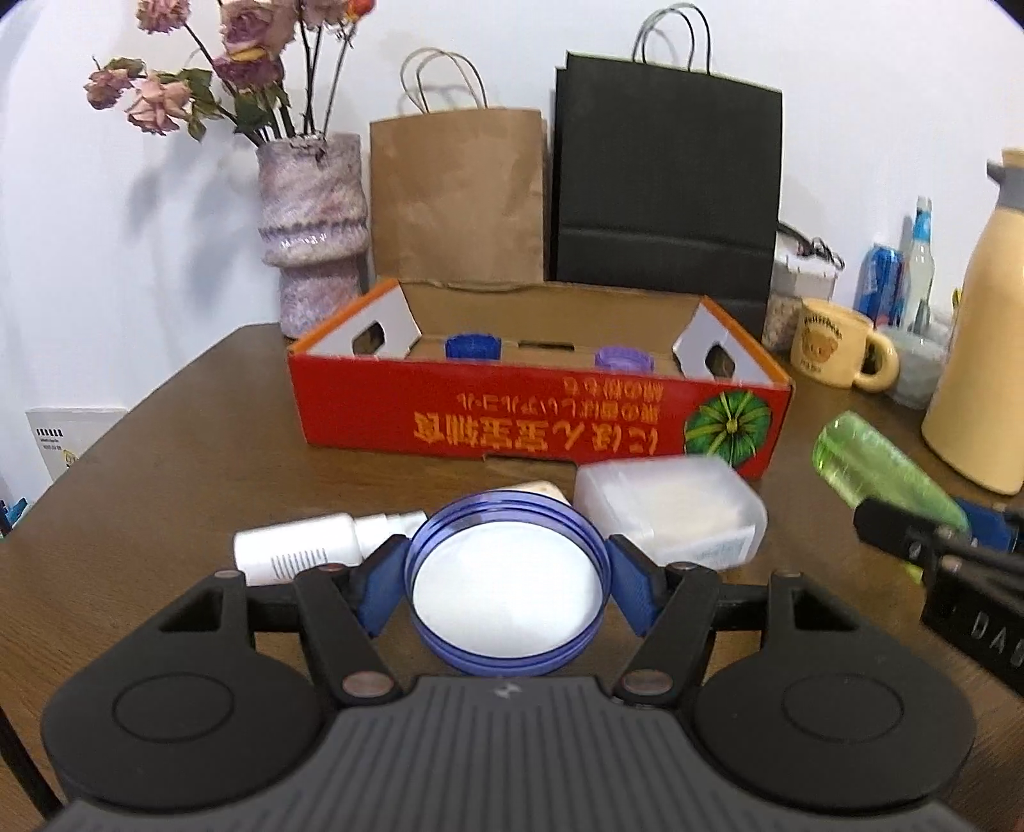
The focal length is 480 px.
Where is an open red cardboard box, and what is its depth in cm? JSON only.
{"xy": [537, 415], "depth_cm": 29.2}
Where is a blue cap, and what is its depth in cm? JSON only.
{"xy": [473, 346], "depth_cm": 44.8}
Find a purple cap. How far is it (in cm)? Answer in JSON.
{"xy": [624, 358], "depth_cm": 42.9}
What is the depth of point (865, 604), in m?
0.19
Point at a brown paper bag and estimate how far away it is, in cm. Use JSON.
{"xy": [457, 198], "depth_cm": 49.9}
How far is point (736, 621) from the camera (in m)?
0.09
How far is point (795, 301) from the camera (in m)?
0.50
